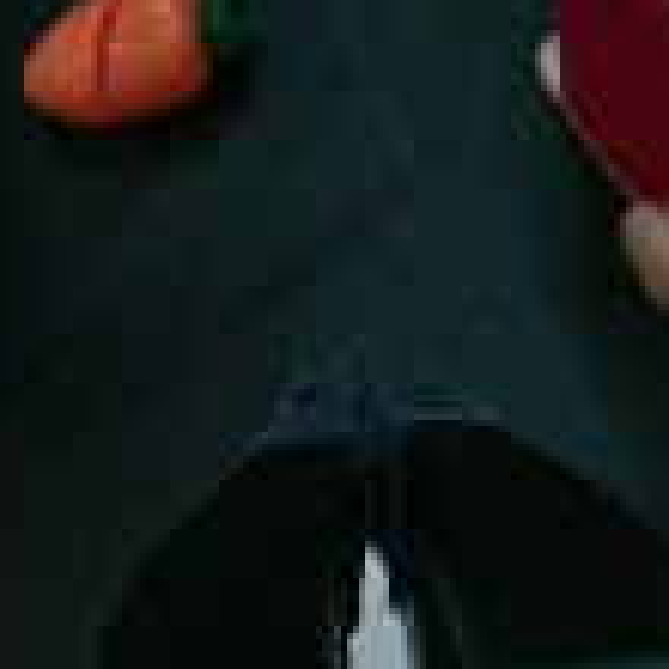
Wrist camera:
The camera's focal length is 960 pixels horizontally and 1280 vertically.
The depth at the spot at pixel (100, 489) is 316 mm.
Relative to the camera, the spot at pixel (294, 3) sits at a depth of 341 mm.
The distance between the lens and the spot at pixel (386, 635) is 276 mm.
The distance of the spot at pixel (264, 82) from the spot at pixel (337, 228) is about 52 mm.
